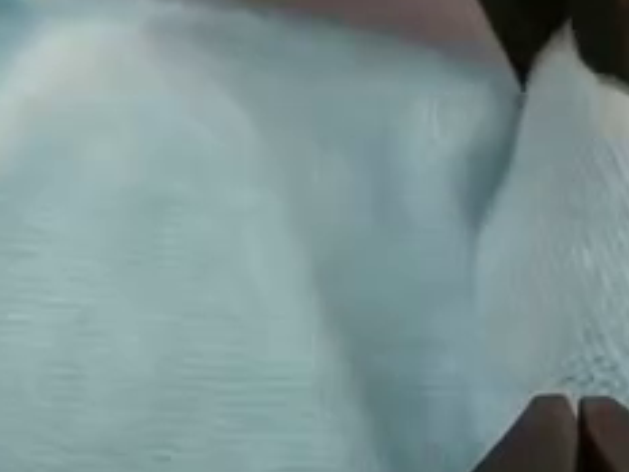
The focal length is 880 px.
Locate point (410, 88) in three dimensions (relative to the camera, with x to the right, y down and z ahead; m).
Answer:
(0.023, -0.034, 0.207)

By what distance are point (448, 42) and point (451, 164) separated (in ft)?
0.142

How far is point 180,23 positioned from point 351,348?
8.9 cm

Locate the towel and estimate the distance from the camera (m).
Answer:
[627, 335], 0.108 m

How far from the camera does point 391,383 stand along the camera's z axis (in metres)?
0.166

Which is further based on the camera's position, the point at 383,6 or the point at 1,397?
the point at 383,6

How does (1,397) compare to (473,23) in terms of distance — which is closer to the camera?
(1,397)

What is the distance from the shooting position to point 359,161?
195 millimetres

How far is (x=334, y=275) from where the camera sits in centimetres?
18.0

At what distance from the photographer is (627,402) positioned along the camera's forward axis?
10.3 cm

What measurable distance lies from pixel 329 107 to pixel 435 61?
0.030 metres

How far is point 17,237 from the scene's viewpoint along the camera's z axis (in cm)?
17.6

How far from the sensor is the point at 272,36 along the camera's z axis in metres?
0.214

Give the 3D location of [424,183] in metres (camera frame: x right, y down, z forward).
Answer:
(0.024, -0.012, 0.192)

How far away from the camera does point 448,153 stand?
0.641 feet

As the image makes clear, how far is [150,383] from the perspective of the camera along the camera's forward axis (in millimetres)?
164

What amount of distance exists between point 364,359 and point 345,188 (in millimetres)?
40
